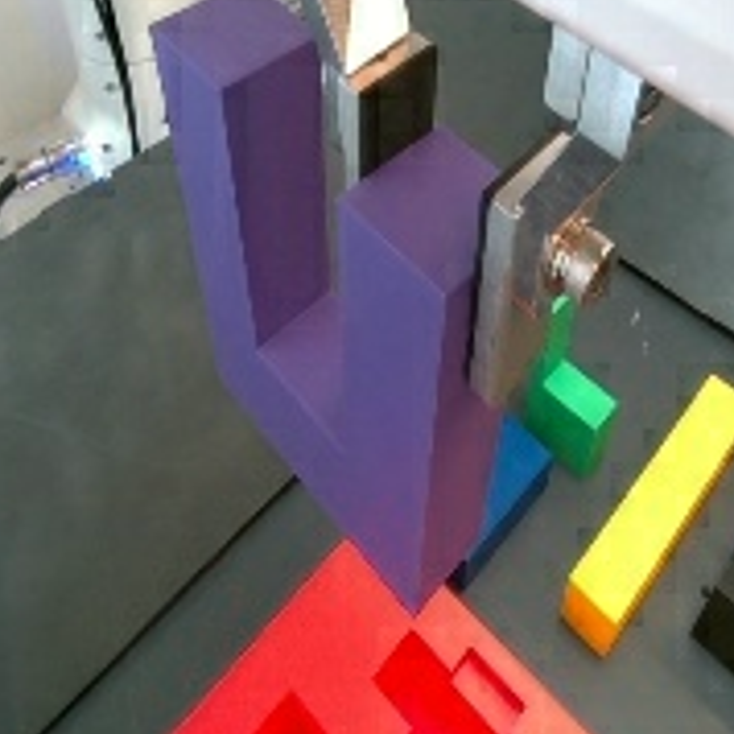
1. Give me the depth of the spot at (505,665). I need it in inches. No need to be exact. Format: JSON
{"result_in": 14}
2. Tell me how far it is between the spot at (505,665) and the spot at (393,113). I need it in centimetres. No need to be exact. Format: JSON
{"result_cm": 29}
